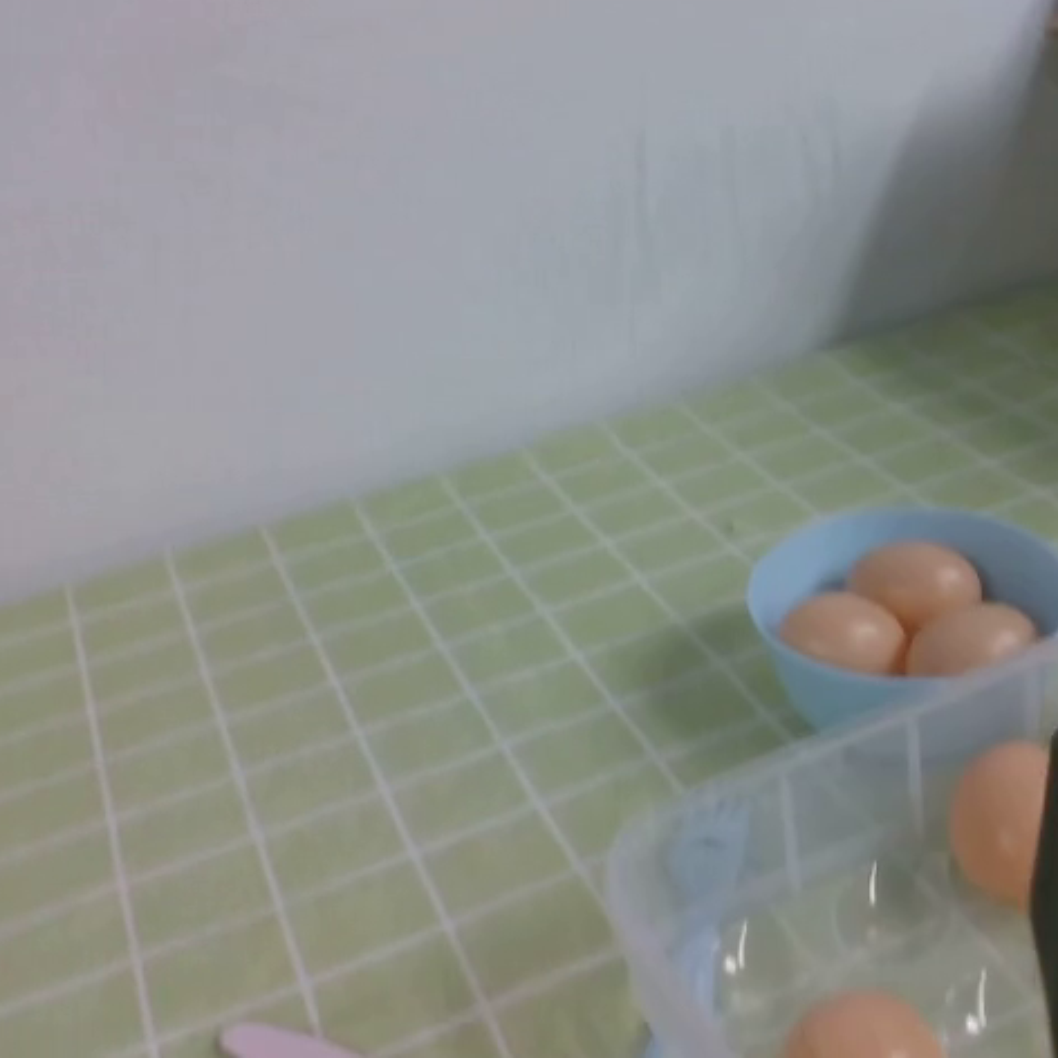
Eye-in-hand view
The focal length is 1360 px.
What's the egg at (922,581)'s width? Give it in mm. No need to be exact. 42mm
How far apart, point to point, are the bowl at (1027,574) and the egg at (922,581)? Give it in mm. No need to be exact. 43mm
